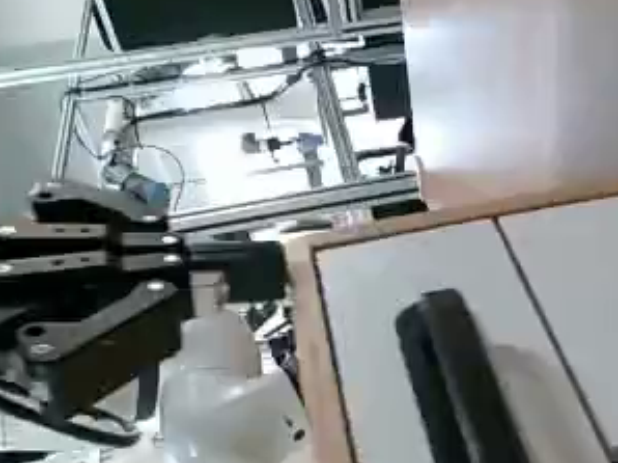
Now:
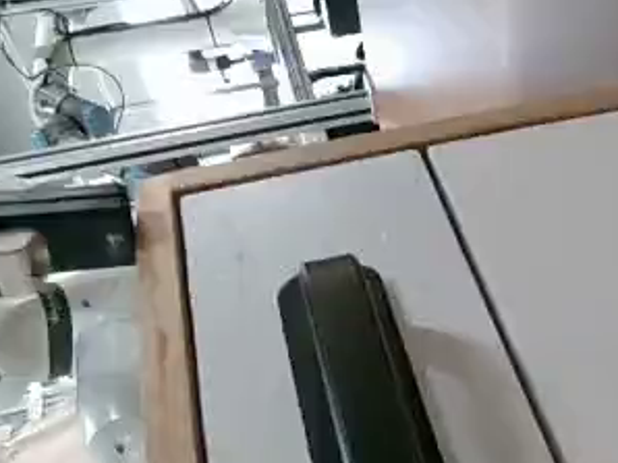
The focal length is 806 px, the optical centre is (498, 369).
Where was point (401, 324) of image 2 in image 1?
[485, 343]
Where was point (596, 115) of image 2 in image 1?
out of view
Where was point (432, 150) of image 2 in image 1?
[502, 219]
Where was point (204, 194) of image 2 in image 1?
[333, 249]
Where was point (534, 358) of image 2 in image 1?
[581, 365]
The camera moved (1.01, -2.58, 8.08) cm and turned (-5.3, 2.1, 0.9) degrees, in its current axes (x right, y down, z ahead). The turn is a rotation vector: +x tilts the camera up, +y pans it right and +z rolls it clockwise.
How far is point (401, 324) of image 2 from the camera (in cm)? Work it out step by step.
Match in image 1: (485, 343)
Lens distortion: small
With the camera's turn undone = (485, 343) rotated by (5.3, -2.1, -0.9) degrees = (454, 268)
Shift in y = 268 - 324 = -56 px
Pixels from centre = 268 - 369 = -101 px
Depth = (focal length * move down - pixels from centre * move ahead) / shift = (806 * (-2.58) - (-101) * 8.08) / (-56) = (-2079.48 - (-816.08)) / (-56) = -1263.4 / (-56) = 22.6 cm
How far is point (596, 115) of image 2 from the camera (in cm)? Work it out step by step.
Match in image 1: out of view, so can't triangulate
Depth: about 28.9 cm
